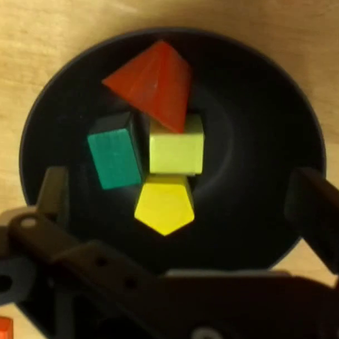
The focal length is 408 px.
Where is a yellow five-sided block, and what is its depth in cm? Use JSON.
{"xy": [166, 205], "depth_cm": 26.2}
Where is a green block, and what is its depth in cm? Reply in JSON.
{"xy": [114, 157], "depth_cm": 25.7}
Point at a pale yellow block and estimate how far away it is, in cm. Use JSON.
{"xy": [176, 150], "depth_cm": 25.8}
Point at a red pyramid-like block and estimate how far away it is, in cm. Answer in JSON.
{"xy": [153, 85], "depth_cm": 23.1}
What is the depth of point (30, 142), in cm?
23.8
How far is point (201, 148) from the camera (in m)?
0.26
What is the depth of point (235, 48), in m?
0.20
